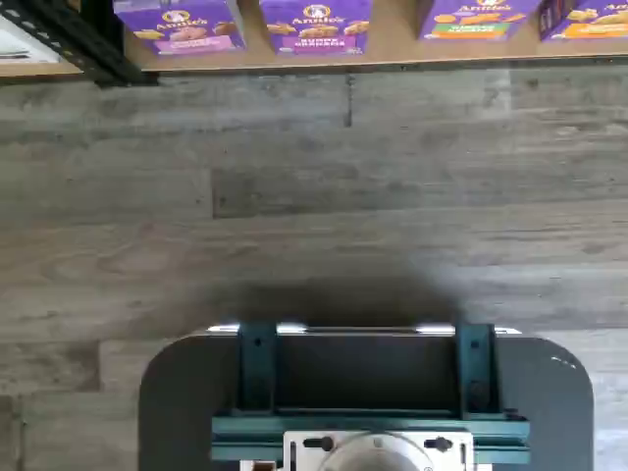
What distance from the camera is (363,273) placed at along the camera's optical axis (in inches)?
38.72

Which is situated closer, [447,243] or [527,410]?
[527,410]

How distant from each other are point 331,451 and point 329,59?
59.3 centimetres

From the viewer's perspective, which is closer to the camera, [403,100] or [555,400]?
[555,400]

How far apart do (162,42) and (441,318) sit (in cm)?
60.4

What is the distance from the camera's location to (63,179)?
100.2 cm

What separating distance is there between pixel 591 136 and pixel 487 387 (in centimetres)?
54.8

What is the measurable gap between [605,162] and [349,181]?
0.419m

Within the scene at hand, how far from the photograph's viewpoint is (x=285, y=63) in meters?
0.925

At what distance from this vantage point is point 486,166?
38.63 inches

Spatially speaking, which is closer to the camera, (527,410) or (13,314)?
(527,410)

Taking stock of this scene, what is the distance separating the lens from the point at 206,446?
664 mm

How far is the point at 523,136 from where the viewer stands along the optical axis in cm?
98.1

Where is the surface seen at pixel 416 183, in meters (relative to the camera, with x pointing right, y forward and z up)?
(0.157, 0.983, 0.103)

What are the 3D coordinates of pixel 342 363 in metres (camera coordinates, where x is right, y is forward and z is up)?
(0.023, 0.660, -0.131)

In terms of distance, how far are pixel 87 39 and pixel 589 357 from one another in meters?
0.890

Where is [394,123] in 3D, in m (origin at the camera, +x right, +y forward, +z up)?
(0.121, 0.987, 0.205)

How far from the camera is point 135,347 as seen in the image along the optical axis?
39.21 inches

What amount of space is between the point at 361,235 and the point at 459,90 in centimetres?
29.0

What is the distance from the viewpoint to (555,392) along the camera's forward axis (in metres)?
0.652

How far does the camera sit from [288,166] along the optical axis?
990 millimetres
